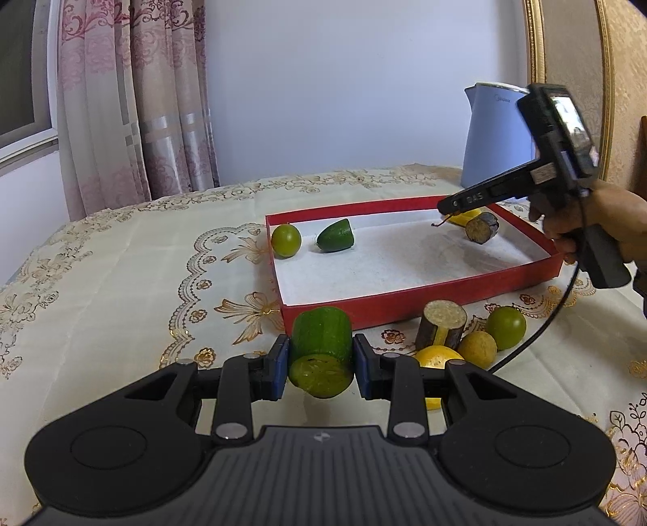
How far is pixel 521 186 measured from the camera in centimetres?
21.1

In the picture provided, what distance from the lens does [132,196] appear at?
2.358ft

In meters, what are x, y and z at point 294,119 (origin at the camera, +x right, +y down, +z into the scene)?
(-0.108, -0.611, 1.135)

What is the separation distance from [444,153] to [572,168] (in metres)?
1.094

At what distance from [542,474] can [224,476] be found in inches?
2.50

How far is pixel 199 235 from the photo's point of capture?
40.3 cm

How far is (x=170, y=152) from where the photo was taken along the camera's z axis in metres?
0.787

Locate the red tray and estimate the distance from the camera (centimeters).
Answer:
(404, 301), 22.6 centimeters

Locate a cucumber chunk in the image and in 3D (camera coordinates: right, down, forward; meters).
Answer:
[322, 352], at (0.000, 0.035, 0.125)

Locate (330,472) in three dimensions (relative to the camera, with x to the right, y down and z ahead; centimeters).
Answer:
(0.2, 3.9, 4.9)

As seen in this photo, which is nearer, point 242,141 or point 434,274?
point 434,274

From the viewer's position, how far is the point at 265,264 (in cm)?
32.9

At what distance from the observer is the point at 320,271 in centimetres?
30.9

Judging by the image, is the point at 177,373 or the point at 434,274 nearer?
the point at 177,373

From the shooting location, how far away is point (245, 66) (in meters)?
1.026

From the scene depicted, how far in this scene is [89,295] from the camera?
28.5 centimetres

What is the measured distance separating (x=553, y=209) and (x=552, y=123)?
8.2cm

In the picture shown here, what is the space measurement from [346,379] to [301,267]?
19.8 centimetres

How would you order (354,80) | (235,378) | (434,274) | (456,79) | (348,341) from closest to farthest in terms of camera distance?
(235,378)
(348,341)
(434,274)
(456,79)
(354,80)
